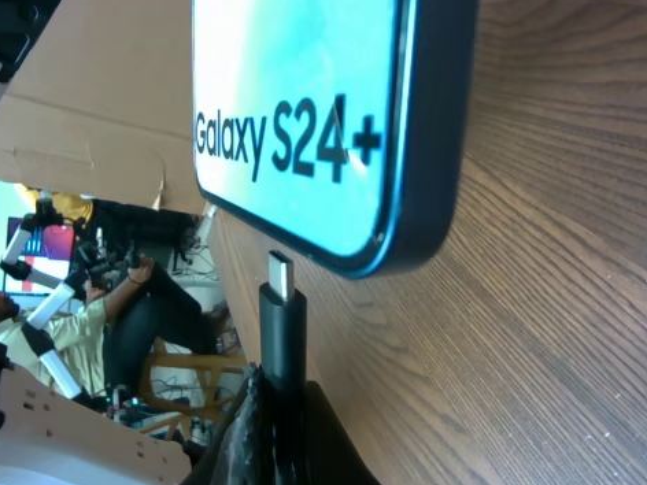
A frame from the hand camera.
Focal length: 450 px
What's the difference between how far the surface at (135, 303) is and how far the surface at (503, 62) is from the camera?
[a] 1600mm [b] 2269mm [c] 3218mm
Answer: [a]
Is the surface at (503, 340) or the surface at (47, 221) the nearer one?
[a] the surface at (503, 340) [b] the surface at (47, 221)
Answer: [a]
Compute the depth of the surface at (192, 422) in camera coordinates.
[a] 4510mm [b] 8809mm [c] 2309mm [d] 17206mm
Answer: [c]
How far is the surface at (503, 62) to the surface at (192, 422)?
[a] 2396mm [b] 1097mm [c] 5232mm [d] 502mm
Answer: [a]
